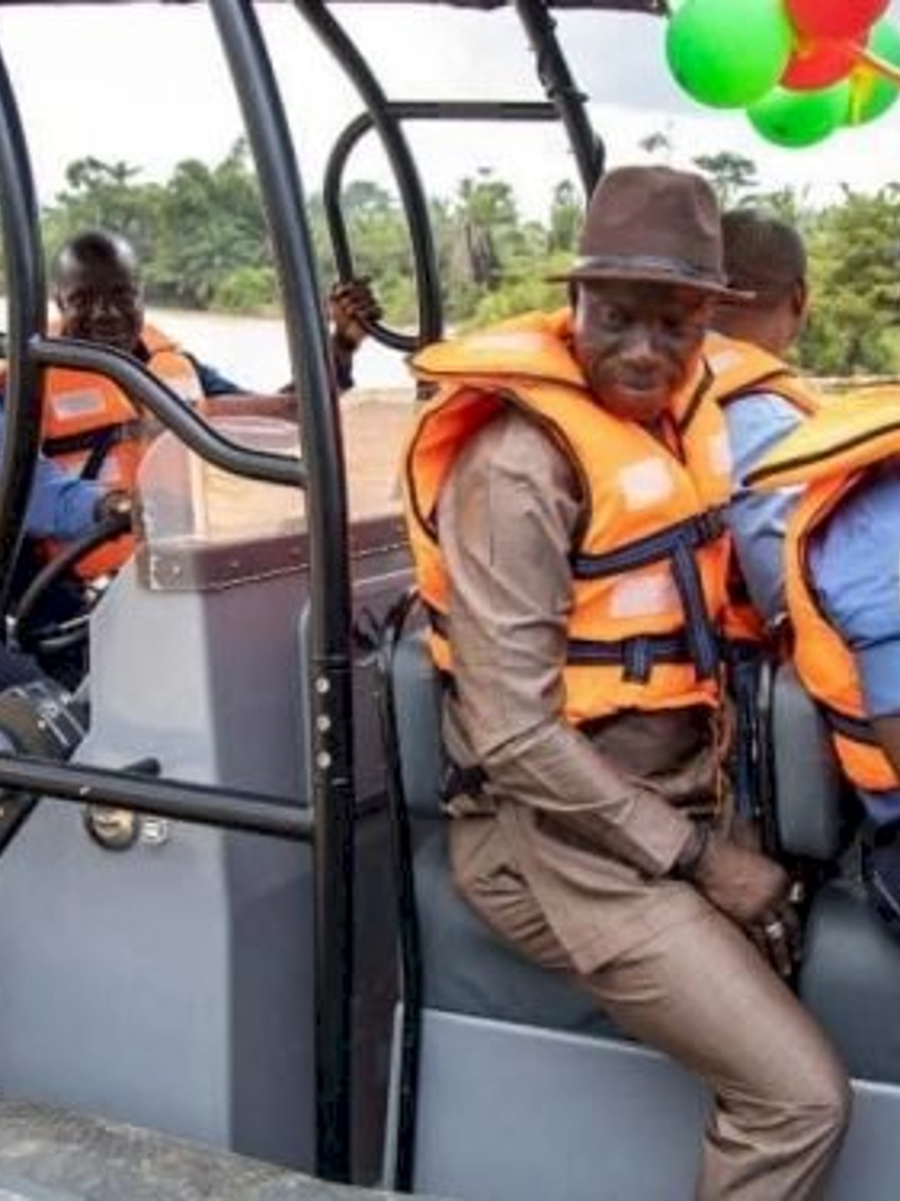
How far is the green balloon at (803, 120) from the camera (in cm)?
339.3
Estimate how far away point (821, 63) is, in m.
2.936
